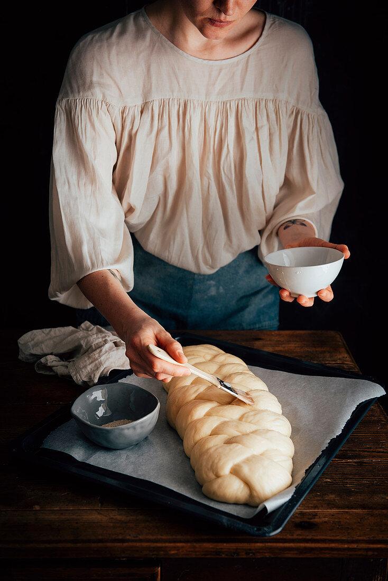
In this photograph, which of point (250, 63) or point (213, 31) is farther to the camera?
point (250, 63)

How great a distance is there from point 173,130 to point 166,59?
193 mm

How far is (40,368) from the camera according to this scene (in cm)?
127

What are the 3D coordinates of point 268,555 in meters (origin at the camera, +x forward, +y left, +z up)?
(0.72, -0.12, -0.41)

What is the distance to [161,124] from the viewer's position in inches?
54.1

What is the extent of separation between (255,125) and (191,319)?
2.22 feet

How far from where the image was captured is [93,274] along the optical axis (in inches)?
47.6

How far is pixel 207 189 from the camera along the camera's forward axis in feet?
4.71

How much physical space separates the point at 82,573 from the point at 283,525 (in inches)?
12.9

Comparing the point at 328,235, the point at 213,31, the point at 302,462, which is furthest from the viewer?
the point at 328,235

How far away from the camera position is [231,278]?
1644mm

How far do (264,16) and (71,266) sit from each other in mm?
965

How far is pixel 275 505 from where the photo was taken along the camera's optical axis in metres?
0.77

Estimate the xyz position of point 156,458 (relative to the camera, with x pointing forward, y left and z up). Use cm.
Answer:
(93, 7, -33)

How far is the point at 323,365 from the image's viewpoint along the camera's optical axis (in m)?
1.24

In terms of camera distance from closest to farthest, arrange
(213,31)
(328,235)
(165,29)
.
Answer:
(213,31), (165,29), (328,235)

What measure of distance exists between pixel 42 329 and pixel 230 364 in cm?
58

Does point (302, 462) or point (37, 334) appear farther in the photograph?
point (37, 334)

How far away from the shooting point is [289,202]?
1.51m

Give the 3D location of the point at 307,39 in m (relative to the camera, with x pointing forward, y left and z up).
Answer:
(1.46, -0.36, 0.78)

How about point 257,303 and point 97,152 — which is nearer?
point 97,152

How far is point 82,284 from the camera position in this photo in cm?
124

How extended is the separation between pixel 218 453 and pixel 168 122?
95 cm
